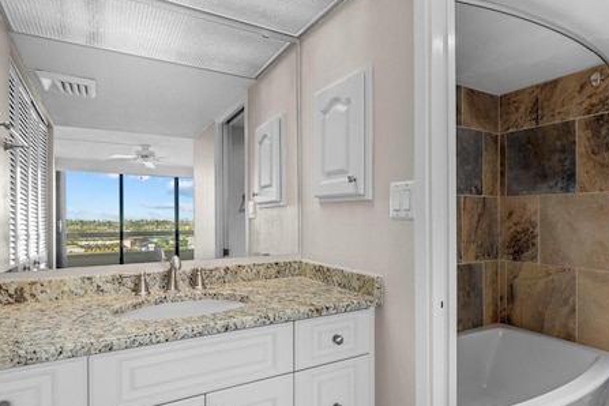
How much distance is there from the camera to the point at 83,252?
1460 millimetres

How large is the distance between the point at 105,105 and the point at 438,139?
1.24 meters

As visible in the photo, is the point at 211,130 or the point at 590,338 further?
the point at 590,338

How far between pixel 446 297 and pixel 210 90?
1311 millimetres

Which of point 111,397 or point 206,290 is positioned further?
point 206,290

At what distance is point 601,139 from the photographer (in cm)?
226

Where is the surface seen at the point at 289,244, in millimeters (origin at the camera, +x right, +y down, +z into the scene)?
(-68, 202, 1886)

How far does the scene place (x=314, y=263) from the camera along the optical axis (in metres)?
1.77

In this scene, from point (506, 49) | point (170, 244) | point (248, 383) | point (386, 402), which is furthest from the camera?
point (506, 49)

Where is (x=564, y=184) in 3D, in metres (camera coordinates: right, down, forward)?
(1.66, -0.11, 2.44)

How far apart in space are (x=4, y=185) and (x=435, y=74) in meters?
1.44

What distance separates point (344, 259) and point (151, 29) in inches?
47.0

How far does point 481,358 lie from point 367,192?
73.6 inches

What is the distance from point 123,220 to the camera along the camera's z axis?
1.54m

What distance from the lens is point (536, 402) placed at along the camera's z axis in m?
1.66

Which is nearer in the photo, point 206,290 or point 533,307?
point 206,290

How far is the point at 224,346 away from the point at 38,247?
0.80 m

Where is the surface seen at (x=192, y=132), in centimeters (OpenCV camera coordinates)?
(-47, -30, 172)

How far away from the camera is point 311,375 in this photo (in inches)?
48.9

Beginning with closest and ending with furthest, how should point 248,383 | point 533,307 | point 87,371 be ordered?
point 87,371
point 248,383
point 533,307

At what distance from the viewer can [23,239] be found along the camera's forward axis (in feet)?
4.60

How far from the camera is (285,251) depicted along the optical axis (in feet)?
6.14

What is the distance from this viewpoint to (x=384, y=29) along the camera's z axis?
1408 millimetres
